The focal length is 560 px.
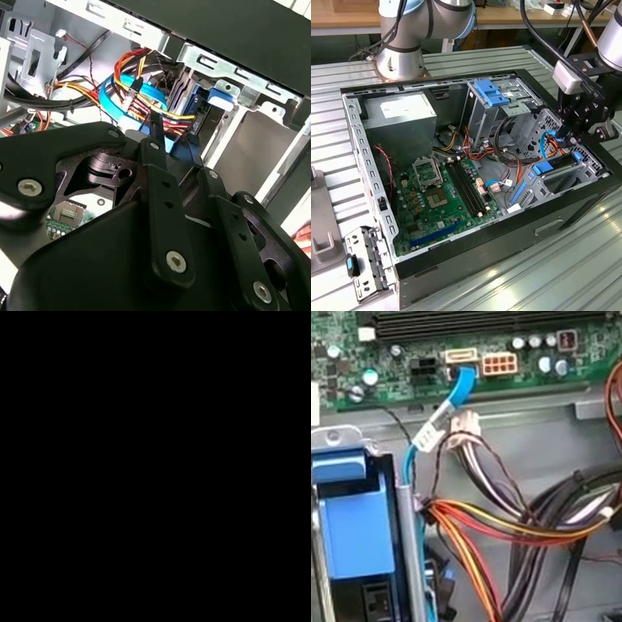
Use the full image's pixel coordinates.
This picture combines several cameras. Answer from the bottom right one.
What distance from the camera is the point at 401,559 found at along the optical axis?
18.5 centimetres

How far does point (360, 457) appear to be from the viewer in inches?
6.73

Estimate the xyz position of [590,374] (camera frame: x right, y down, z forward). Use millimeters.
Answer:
(71, -52, 330)

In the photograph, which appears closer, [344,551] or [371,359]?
[344,551]

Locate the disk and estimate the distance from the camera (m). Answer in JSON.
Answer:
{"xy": [350, 517], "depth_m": 0.172}

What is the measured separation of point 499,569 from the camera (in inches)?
13.15

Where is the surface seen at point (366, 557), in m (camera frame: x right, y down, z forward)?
(-0.032, 0.029, 0.174)

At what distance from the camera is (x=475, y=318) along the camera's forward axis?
313 millimetres

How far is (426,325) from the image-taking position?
12.10 inches

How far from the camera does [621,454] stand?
1.067 ft

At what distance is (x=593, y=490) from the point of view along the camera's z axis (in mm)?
289

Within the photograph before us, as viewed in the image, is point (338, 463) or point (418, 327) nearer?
point (338, 463)

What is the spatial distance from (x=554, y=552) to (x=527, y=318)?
0.140 meters

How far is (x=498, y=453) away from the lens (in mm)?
335

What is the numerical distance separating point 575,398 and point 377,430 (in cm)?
11.9

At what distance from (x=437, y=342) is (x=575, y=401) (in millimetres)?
90

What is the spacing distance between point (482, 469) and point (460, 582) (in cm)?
7.5

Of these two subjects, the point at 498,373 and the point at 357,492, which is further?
the point at 498,373
